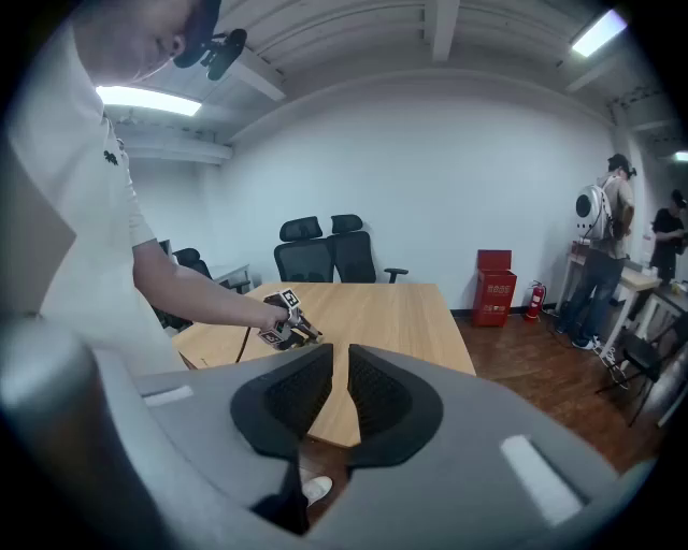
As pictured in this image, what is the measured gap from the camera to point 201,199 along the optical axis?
5.610ft

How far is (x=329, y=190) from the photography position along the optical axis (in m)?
1.504

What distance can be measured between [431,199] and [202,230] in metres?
2.845

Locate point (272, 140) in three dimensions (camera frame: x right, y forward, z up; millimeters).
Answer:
(-809, 1434, 1461)

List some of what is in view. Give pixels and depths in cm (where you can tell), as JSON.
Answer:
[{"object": "red fire extinguisher", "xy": [534, 299]}, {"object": "red cabinet", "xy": [496, 285], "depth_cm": 121.4}]

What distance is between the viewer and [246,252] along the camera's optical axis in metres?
1.927

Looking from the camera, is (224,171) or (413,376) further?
(224,171)

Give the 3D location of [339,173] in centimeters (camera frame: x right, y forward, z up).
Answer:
(-5.9, 143.7, 94.7)

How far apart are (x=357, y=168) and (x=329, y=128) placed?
524 millimetres

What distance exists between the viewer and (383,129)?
48.05 inches

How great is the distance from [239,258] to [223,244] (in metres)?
0.352

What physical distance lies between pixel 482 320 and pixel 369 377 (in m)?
1.900

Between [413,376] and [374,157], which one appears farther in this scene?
[374,157]

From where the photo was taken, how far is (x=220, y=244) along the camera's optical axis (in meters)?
1.978

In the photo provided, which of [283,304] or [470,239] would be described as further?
[470,239]

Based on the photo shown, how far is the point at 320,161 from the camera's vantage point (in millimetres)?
1431

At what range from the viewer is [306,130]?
4.412ft

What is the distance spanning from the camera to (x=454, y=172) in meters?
1.209
